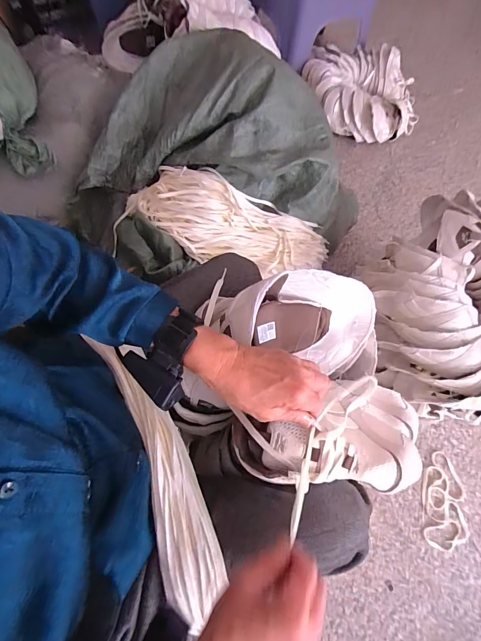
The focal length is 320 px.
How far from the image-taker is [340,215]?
87.0cm

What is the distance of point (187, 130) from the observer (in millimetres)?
757

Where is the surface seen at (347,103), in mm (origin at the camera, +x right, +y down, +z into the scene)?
(360, -732, 1099)

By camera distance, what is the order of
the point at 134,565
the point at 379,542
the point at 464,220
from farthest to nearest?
the point at 379,542, the point at 464,220, the point at 134,565

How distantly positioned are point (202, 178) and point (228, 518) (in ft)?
2.23

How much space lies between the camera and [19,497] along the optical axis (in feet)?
0.73

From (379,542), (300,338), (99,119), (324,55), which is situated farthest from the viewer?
(324,55)

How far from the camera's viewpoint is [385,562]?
2.430ft

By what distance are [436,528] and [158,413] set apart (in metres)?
0.78

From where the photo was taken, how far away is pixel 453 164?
117.0cm

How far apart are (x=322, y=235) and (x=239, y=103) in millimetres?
355

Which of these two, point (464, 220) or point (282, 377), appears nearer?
point (282, 377)

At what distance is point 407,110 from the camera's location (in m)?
1.10

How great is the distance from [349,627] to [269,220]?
938 millimetres

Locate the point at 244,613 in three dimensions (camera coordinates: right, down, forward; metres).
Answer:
(0.003, 0.234, 0.249)

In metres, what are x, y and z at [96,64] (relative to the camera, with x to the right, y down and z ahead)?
(-0.392, -0.696, 0.869)

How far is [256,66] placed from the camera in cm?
68.4

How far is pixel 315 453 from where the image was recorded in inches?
14.29

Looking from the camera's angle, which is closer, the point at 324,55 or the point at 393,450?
the point at 393,450

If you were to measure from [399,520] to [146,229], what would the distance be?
3.032 feet

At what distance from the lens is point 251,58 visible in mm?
702

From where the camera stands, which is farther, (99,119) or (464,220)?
(99,119)

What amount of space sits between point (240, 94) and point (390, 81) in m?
0.77
